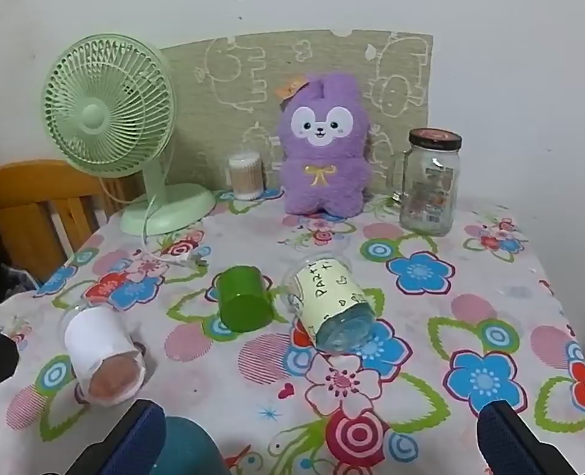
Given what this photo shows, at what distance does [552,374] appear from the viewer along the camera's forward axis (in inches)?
10.71

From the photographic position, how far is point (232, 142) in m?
0.66

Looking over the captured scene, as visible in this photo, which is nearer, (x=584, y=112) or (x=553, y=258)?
(x=584, y=112)

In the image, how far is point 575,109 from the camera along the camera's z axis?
47.9 centimetres

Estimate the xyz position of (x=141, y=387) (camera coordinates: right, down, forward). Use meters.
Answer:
(-0.144, 0.134, 0.308)

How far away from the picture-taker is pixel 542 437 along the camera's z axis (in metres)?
0.22

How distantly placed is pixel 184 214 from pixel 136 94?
8.65 inches

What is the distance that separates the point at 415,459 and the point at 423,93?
52.4 cm

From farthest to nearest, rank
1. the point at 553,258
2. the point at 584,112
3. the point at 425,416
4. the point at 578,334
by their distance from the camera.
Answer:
the point at 578,334, the point at 553,258, the point at 584,112, the point at 425,416

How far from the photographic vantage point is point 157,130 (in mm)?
473

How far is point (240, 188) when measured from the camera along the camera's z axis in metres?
0.64

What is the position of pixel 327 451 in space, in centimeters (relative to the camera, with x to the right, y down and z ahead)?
(2.4, 15.7, 24.1)

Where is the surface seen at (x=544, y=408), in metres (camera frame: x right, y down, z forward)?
(0.218, 0.141, 0.242)

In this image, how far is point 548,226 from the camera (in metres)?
0.59

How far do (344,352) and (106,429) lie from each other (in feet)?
0.76

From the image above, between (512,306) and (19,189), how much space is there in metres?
1.04

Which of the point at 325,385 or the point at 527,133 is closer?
the point at 325,385

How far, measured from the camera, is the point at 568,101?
477 millimetres

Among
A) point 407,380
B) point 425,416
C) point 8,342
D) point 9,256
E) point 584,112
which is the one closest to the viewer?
point 8,342

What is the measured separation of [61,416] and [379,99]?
1.984 feet

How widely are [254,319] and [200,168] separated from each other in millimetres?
419

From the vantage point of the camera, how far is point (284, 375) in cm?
31.0

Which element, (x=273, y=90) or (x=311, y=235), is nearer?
(x=311, y=235)
